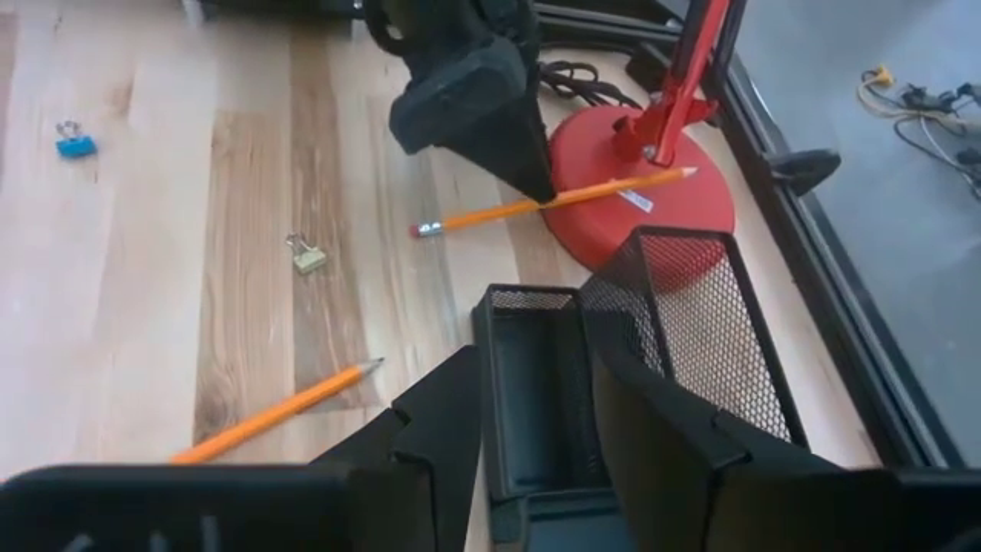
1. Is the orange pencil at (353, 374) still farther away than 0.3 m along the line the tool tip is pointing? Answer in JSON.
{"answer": false}
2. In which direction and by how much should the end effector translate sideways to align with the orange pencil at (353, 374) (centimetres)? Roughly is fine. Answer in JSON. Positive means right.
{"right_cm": -8}
